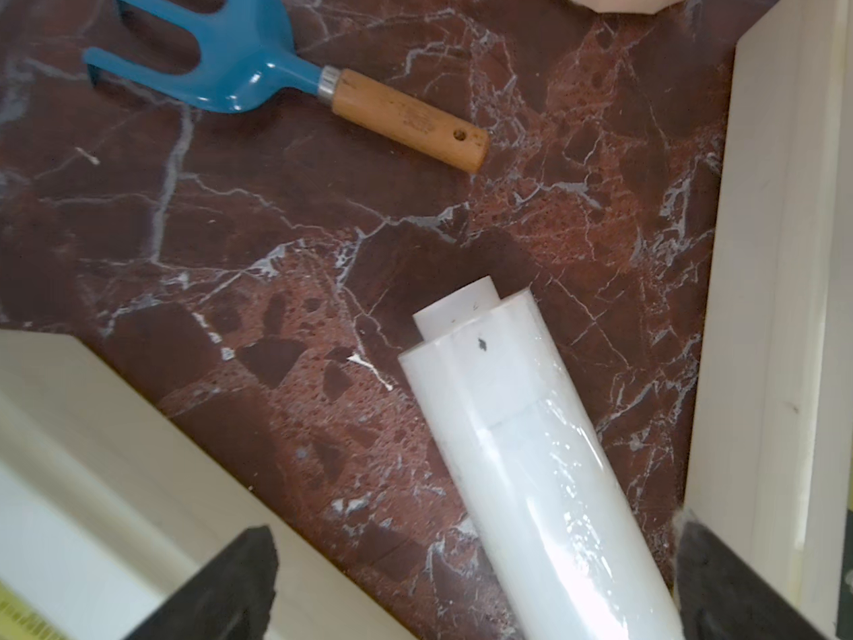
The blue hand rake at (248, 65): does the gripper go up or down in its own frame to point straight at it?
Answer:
To aim directly at the blue hand rake at (248, 65), the end effector must shift, in its own frame, up.
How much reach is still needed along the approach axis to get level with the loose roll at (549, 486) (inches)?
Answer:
Roughly 2.7 inches ahead of the tips.
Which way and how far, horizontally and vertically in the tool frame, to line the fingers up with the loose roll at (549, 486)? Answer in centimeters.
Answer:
To line the gripper up with the loose roll at (549, 486) in its own frame, it should move 3.2 centimeters right and 6.1 centimeters down.
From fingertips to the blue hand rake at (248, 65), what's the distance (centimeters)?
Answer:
The blue hand rake at (248, 65) is 22.3 centimeters away.
